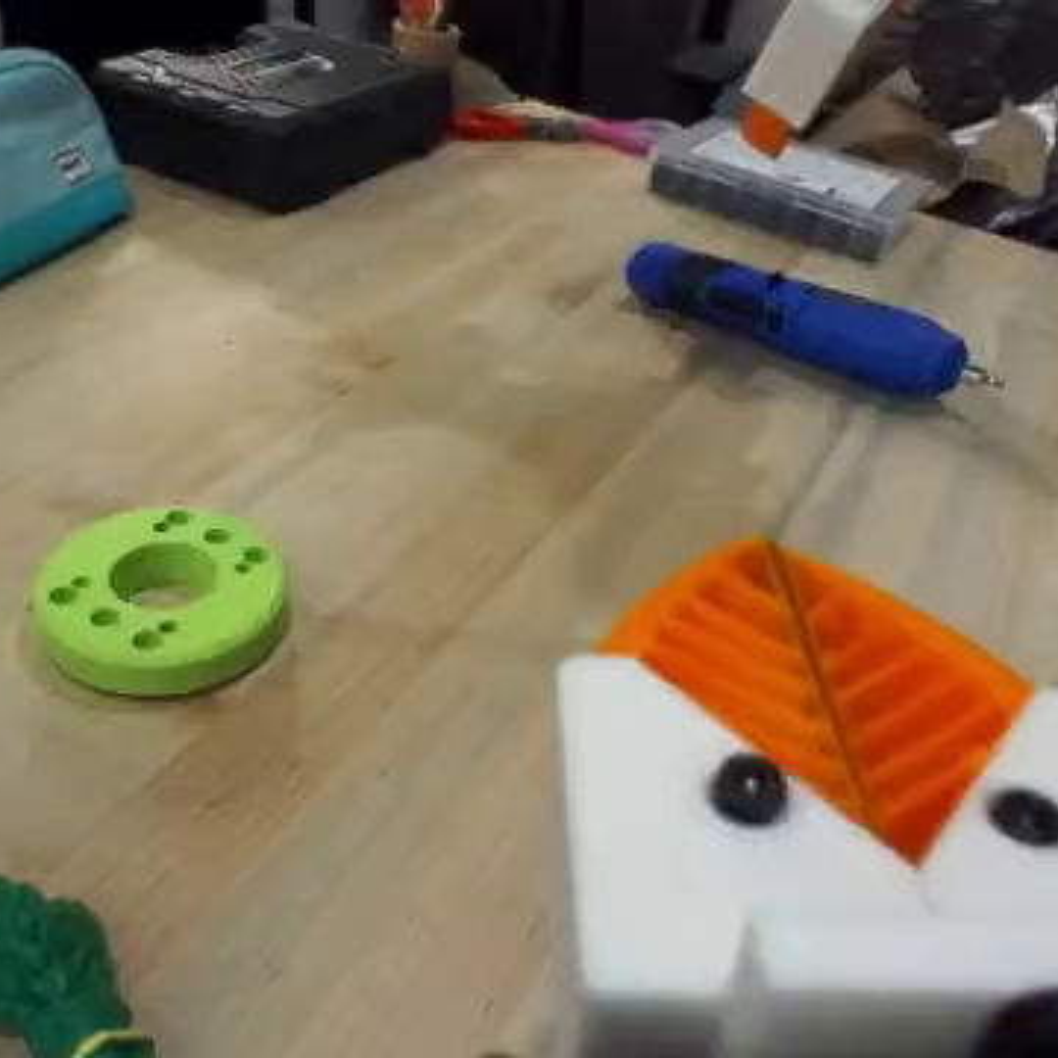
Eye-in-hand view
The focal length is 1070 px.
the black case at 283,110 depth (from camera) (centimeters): 69.2
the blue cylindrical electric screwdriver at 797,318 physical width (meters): 0.045
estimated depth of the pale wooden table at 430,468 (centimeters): 50.1
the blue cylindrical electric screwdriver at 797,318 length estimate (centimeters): 22.6
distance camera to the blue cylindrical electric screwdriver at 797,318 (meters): 0.614
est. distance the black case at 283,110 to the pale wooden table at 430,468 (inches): 12.9
